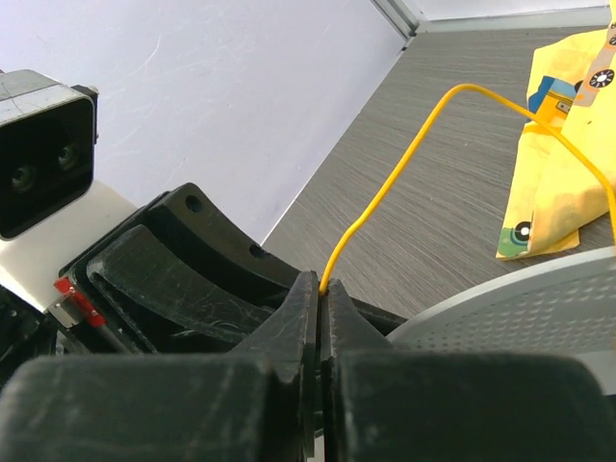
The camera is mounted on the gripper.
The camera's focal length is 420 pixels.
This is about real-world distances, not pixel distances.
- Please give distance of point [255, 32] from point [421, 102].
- 30.0 centimeters.
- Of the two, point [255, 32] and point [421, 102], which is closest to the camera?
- Point [421, 102].
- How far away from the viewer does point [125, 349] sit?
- 14.2 centimeters.
